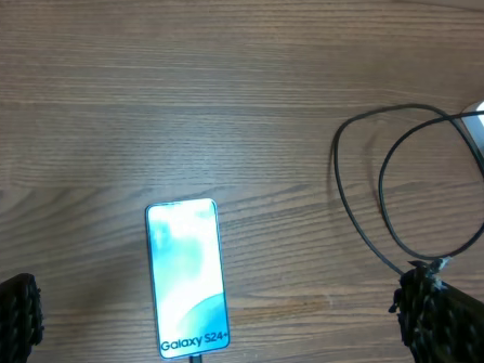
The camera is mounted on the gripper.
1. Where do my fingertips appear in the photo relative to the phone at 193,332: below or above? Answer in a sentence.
The fingertips appear above the phone at 193,332 in the photo.
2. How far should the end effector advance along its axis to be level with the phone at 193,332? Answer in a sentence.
Depth-wise, along the approach, the phone at 193,332 lies in front of the fingers by 18.1 centimeters.
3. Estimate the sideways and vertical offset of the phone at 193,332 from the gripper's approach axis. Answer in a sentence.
The in-plane displacement from the gripper axis to the phone at 193,332 amounts to 1.7 centimeters to the left and 23.9 centimeters down.
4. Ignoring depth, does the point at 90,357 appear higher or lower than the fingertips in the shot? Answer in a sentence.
The point at 90,357 is lower in the shot.
